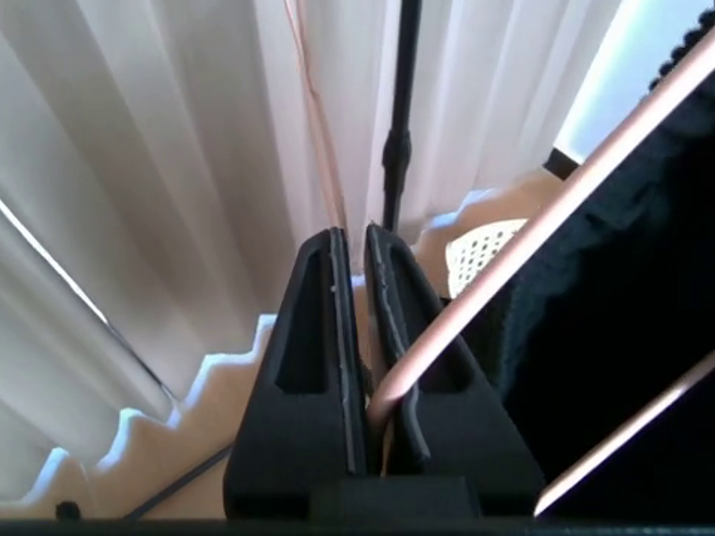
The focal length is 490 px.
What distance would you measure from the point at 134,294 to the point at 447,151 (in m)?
0.737

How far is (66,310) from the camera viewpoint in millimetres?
780

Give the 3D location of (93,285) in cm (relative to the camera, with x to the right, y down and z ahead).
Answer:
(-45.8, 2.9, 79.9)

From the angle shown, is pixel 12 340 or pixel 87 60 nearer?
pixel 87 60

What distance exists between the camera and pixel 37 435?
0.929 m

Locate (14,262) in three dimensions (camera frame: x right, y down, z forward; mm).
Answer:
(-503, -8, 662)

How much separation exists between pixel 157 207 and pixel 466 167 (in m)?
0.752

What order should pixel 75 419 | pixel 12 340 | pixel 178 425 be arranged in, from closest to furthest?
pixel 12 340, pixel 75 419, pixel 178 425

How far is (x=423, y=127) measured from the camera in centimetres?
101.2

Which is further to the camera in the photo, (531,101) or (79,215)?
(531,101)

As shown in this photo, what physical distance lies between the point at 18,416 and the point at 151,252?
409mm

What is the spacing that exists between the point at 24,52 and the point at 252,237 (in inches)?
20.27

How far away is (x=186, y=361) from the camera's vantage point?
1145 millimetres

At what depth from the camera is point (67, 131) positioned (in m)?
0.613

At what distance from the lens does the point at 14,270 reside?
0.669m

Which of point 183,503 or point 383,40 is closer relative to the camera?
point 383,40

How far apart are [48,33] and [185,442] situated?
0.975 meters

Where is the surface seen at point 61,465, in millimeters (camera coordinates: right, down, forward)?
(-725, 486, 1120)

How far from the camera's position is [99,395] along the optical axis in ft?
3.253

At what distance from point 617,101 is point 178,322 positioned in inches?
48.94

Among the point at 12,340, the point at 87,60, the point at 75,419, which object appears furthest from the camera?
the point at 75,419

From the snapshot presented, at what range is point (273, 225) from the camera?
3.218 feet

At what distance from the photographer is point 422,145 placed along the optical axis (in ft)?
3.463
